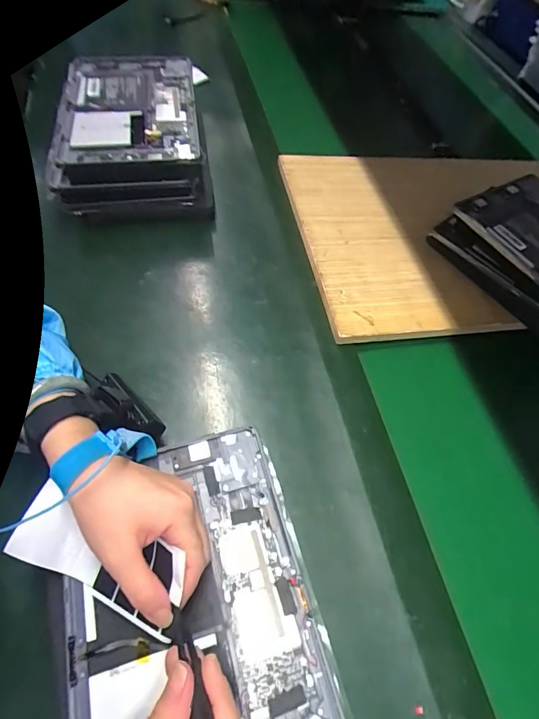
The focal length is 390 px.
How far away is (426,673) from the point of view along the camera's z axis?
28.9 centimetres

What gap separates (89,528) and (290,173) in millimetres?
532

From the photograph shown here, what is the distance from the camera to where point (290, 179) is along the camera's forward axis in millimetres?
569

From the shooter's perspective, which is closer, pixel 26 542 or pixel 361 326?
pixel 26 542

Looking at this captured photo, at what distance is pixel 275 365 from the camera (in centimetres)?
42.6

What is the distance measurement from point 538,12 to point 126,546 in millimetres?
1410

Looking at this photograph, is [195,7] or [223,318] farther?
[195,7]

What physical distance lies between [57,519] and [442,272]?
0.490 meters

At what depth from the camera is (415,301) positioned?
472 mm

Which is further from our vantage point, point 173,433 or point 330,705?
point 173,433

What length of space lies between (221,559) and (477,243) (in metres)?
0.453

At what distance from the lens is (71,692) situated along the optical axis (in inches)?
9.95

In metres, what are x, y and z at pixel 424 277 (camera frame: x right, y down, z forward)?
(0.196, -0.104, 0.495)

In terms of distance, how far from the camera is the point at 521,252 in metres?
0.458

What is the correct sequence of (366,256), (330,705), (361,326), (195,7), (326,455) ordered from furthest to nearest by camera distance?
1. (195,7)
2. (366,256)
3. (361,326)
4. (326,455)
5. (330,705)

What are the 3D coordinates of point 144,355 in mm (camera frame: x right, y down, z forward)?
(-134, -5, 422)

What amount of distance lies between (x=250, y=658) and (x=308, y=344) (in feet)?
0.934

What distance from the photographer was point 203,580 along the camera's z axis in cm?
29.3

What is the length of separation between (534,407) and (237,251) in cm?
44.1

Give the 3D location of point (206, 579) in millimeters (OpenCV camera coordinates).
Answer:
(-47, 164, 294)

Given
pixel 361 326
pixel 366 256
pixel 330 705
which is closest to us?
pixel 330 705

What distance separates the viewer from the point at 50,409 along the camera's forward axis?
0.281 meters

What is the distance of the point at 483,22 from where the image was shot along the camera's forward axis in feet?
3.425
